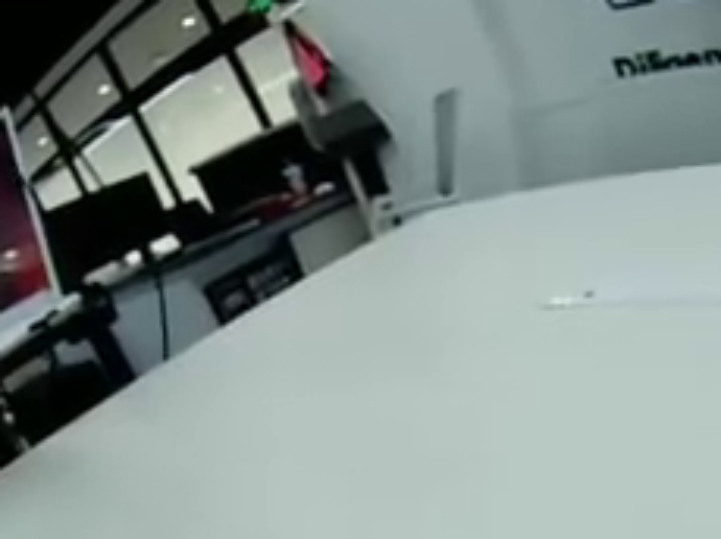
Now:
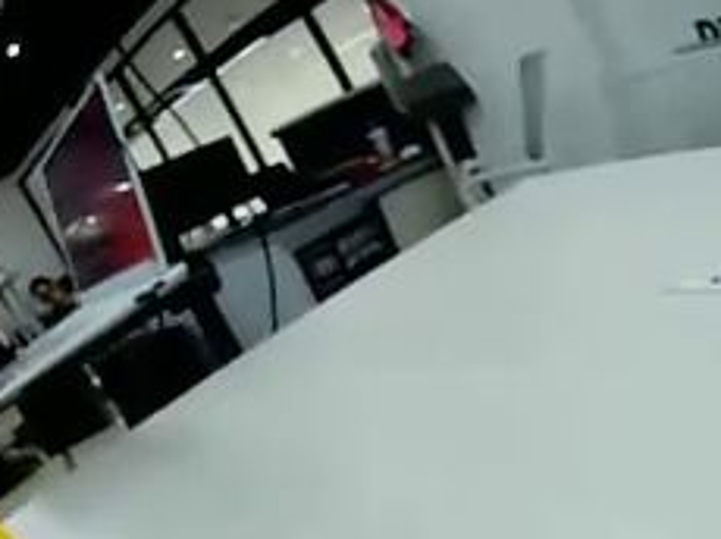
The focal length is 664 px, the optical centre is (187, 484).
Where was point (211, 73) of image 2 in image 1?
[134, 109]
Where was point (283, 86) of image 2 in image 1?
[204, 122]
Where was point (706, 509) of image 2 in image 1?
[552, 502]
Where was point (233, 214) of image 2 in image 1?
[147, 250]
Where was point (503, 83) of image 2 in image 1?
[417, 120]
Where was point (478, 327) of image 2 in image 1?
[355, 349]
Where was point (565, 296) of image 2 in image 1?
[443, 317]
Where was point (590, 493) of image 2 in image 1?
[438, 494]
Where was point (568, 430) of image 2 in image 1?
[425, 438]
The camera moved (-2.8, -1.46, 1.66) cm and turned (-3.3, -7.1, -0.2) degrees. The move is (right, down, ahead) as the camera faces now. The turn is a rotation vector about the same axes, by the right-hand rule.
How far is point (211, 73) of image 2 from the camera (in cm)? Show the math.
Same point in image 1: (134, 109)
Lens distortion: too large to triangulate
Depth ≈ 350.4 cm
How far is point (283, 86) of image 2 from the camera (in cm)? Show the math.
Same point in image 1: (204, 122)
Lens distortion: too large to triangulate
Depth ≈ 323.2 cm
